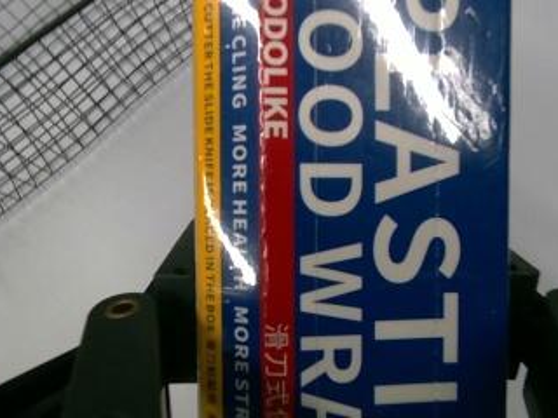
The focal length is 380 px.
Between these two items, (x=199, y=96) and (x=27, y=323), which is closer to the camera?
(x=199, y=96)

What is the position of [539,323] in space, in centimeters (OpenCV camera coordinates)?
(4.9, 2.1, 6.8)

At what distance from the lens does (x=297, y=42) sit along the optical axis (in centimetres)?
6.5

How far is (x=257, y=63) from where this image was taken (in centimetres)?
6.5

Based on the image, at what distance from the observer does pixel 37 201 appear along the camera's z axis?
0.255 metres

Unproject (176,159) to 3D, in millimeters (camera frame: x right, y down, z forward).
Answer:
(-66, -33, 251)

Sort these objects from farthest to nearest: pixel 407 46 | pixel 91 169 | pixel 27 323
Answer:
pixel 91 169, pixel 27 323, pixel 407 46

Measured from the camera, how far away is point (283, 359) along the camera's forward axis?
68 millimetres

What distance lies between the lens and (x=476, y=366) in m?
0.066

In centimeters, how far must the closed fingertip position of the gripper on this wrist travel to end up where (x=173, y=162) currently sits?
16.5

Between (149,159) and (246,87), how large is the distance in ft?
0.674

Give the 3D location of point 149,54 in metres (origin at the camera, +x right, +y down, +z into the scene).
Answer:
(-0.096, -0.115, 0.285)

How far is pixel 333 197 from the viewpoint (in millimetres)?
66

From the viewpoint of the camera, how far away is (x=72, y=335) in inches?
8.69

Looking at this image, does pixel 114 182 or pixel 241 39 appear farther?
pixel 114 182

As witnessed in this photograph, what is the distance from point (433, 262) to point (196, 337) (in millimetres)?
46

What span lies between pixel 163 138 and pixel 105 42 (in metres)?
0.106

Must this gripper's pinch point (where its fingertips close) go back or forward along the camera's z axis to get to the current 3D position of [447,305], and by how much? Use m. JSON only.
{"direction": "back", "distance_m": 0.046}

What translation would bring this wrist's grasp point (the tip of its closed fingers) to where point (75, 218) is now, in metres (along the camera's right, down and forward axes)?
(-0.143, 0.000, 0.135)

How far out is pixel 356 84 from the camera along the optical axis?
0.065 m

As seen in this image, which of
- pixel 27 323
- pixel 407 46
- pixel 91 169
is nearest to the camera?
pixel 407 46

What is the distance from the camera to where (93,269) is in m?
0.233

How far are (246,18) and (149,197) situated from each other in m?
0.197

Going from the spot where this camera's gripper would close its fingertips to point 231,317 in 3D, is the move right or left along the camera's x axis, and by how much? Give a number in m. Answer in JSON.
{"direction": "left", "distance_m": 0.022}

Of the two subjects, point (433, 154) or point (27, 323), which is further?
point (27, 323)

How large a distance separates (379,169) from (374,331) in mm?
29

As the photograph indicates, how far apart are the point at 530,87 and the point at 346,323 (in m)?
0.242
